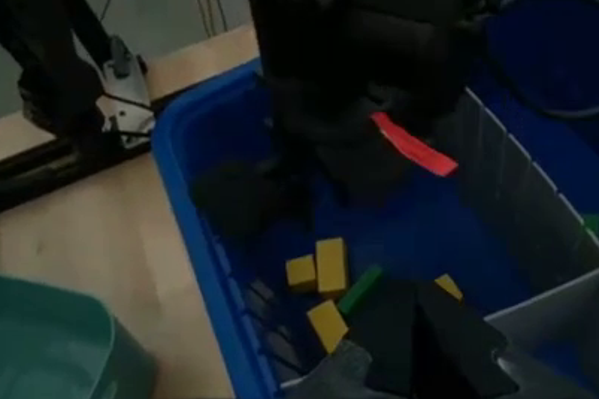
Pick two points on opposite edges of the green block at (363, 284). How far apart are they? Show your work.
Actual size ≈ 6.3 cm
Edge pixels: (341, 312), (378, 267)
Size in pixels = √((378 − 341)² + (312 − 267)²) = 58 px
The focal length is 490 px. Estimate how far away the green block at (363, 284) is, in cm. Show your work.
Distance = focal length × actual size ÷ size in pixels = 490 × 6.3 ÷ 58 = 53.2 cm
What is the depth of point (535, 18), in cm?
51.9
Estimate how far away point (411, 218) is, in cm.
56.6
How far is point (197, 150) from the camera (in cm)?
43.9
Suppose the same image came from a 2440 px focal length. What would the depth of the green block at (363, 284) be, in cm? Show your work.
Distance = focal length × actual size ÷ size in pixels = 2440 × 6.3 ÷ 58 = 265.0 cm
